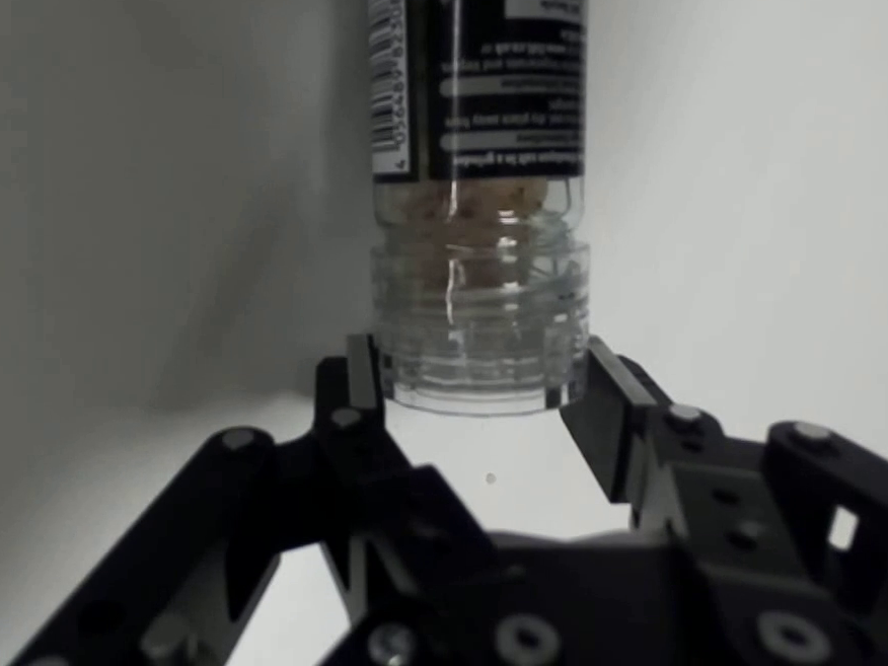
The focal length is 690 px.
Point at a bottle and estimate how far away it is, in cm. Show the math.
Location: (478, 58)
Opposite edges: (372, 176), (582, 175)
Size in the image = sqrt((582 - 372)**2 + (176 - 175)**2) = 210 px
True size ~ 3.9 cm
Distance = focal length * true size / size in the image = 690 * 3.9 / 210 = 12.8 cm
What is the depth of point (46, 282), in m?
0.135
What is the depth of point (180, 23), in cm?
13.6
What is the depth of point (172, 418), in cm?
14.8
